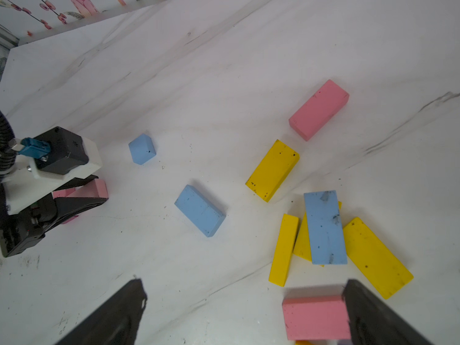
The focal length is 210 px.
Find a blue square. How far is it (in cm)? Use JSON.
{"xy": [141, 146], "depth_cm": 29.1}
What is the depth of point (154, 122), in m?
0.312
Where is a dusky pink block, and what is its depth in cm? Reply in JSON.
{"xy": [313, 115], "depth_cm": 22.6}
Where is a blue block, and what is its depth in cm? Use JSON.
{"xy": [196, 207], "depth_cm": 24.7}
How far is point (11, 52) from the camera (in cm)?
48.9
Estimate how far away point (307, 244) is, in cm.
20.0
